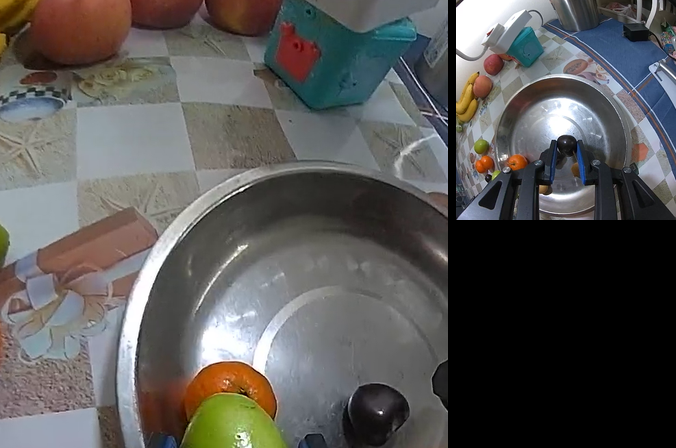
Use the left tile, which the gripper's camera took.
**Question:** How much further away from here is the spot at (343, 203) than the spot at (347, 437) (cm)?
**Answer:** Roughly 6 centimetres farther from the camera.

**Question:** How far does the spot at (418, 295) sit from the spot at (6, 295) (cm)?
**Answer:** Close to 23 centimetres.

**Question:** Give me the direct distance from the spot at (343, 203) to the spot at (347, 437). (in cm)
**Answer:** I get 13 centimetres.

